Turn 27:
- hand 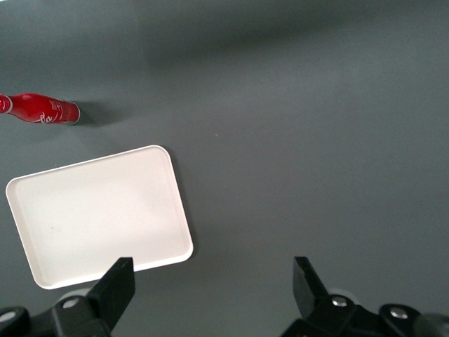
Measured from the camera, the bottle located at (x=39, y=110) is 47.1 cm away.
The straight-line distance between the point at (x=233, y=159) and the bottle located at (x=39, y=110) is 37.4 cm.
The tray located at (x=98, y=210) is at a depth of 60.5 cm.
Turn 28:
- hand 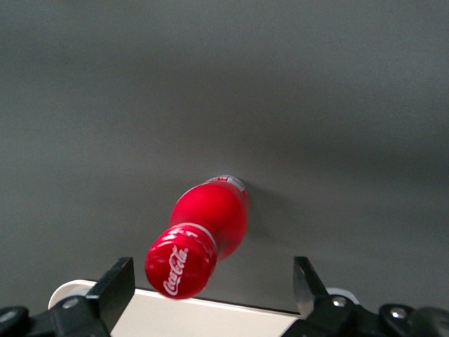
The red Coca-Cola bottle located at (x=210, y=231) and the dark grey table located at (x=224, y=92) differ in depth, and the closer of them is the red Coca-Cola bottle.
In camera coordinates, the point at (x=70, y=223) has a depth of 30.6 cm.
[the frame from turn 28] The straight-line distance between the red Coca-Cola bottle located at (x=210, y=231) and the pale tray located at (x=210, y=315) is 21.6 cm.
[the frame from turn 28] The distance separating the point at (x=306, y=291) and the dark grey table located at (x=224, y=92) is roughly 22.5 cm.
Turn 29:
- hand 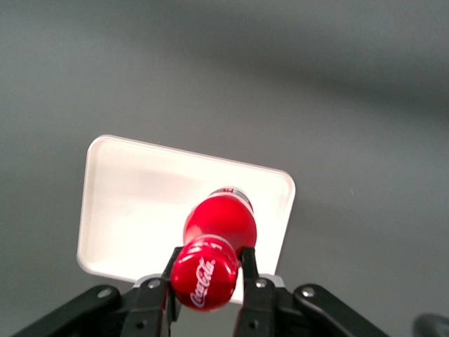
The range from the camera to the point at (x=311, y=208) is 50.8 cm.
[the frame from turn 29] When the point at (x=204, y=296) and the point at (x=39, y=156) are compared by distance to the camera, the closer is the point at (x=204, y=296).
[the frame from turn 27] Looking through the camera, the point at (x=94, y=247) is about 61.6 cm away.
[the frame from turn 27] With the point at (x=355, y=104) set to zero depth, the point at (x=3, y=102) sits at -16.4 cm.
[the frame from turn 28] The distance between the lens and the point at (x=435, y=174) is 27.7 cm.
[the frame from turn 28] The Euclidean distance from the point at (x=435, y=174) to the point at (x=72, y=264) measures 40.8 cm.
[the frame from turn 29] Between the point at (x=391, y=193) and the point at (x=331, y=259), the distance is 17.0 cm.
